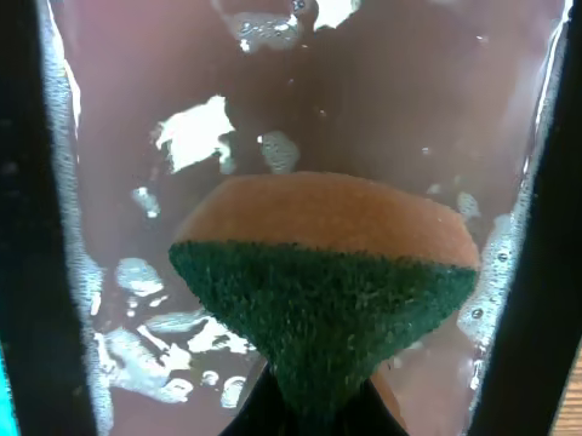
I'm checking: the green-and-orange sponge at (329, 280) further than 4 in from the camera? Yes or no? No
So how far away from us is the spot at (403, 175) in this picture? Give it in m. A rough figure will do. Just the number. 0.15
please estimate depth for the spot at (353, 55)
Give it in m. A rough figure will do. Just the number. 0.13
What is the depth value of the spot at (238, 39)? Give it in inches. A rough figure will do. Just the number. 5
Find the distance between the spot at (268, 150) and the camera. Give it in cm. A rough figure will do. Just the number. 14
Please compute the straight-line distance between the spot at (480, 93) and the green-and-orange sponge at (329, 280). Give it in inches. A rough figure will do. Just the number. 4
